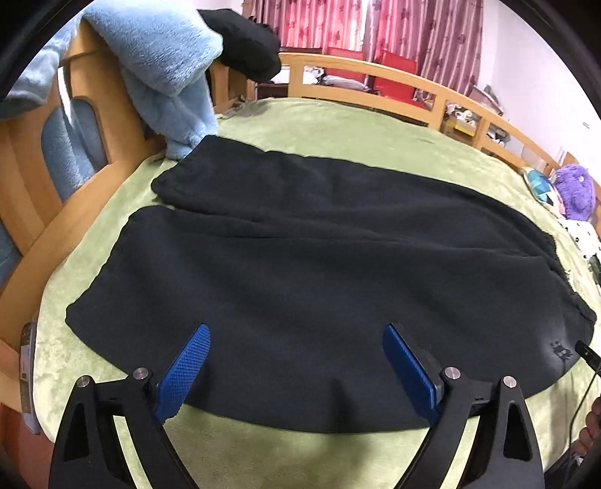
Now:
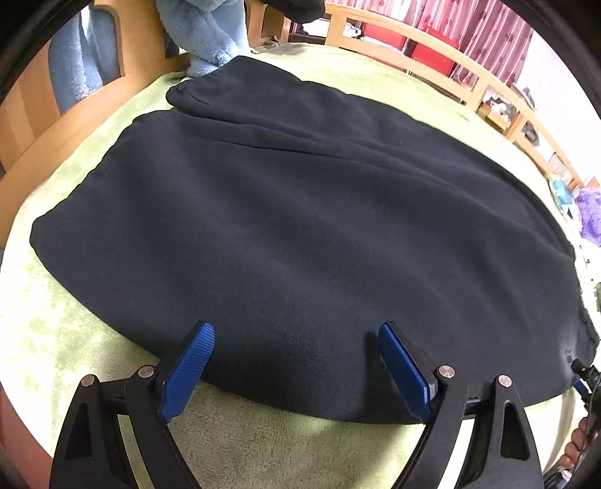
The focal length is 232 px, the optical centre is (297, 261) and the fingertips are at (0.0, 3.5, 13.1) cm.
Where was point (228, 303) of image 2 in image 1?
[222, 357]
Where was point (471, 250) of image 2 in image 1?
[419, 289]
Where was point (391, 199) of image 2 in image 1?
[336, 262]
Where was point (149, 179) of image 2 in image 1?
[152, 272]
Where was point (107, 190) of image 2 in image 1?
[120, 281]
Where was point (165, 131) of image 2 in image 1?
[156, 227]
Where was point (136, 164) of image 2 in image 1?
[138, 258]
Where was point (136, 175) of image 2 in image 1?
[141, 269]
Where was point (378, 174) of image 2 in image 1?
[321, 245]
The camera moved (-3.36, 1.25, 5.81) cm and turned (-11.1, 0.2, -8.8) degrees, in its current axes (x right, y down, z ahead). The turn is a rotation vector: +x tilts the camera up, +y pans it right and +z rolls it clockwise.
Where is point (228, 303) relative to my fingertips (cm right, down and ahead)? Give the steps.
Match in image 1: (222, 357)
Lens distortion: too large to triangulate
Depth ~ 12.1 cm
Right of the camera = (x - centre x) * depth / focal length = (228 - 297) * 12.1 / 232 = -3.6 cm
Down from the camera = (y - centre y) * depth / focal length = (303 - 261) * 12.1 / 232 = 2.2 cm
From the fingertips = (right, down, depth) - fingertips = (-3.6, 2.2, 12.1) - (0.0, 3.5, 13.1) = (-3.6, -1.3, -1.0) cm
Between the fingers? maybe
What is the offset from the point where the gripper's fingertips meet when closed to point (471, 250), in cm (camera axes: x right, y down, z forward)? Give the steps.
Match in image 1: (419, 289)
Lens distortion: too large to triangulate
Depth ~ 16.5 cm
Right of the camera ~ 15.6 cm
Down from the camera ~ -0.9 cm
From the fingertips = (right, down, depth) - fingertips = (15.6, -0.9, 16.5) - (0.0, 3.5, 13.1) = (15.6, -4.4, 3.4) cm
Between the fingers? no
